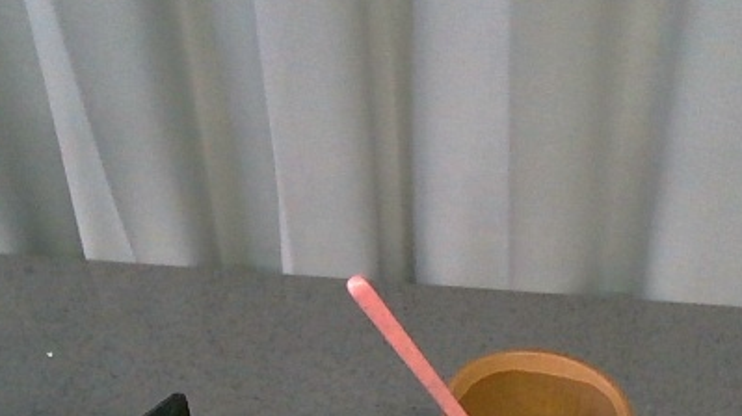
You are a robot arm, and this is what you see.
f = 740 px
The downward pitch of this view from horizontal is 27°.
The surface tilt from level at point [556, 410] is 90°.
